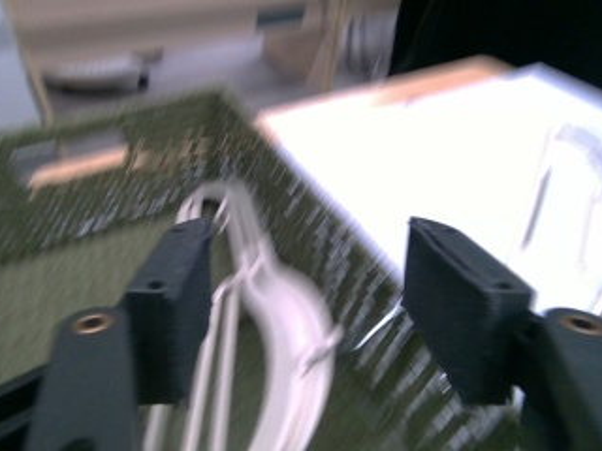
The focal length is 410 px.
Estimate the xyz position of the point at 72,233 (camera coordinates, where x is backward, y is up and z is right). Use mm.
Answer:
(-345, -8, -203)

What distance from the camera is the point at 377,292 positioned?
0.230 metres

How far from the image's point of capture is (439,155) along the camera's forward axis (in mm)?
516

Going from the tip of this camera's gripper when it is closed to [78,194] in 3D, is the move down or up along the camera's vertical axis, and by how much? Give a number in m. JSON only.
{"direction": "up", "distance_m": 0.034}

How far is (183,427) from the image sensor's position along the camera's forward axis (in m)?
0.253

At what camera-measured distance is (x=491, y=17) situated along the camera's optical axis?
131.5 cm

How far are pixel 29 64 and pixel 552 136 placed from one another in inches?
53.00

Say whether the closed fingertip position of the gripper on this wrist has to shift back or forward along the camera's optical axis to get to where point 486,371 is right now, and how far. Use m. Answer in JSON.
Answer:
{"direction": "back", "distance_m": 0.039}

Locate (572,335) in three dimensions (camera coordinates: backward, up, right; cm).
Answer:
(-6.5, -1.7, 4.1)

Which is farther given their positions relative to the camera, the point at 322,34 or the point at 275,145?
the point at 322,34

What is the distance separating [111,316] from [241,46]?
243.4 cm

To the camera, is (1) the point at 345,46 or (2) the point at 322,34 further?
(1) the point at 345,46

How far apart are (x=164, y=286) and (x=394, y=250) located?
1.110ft

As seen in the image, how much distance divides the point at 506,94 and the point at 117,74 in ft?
5.227

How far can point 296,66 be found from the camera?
1.986 meters

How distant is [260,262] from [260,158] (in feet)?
0.281

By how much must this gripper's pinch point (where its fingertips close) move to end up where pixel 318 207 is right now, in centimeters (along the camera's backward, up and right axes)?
(-14.1, 1.9, 1.1)

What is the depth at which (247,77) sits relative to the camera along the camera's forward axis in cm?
197.4

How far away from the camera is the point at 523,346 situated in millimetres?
71

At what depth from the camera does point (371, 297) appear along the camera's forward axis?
9.29 inches

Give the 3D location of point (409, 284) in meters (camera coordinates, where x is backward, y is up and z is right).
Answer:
(-0.100, -0.014, 0.026)

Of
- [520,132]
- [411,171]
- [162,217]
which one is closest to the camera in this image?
[162,217]

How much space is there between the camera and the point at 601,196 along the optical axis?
1.588 ft

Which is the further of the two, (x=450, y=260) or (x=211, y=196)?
(x=211, y=196)

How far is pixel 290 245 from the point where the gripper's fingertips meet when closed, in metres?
0.191

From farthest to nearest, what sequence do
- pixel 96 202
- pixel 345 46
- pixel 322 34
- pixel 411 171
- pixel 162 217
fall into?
pixel 345 46 > pixel 322 34 > pixel 411 171 > pixel 162 217 > pixel 96 202

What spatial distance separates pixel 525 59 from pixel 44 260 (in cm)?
137.9
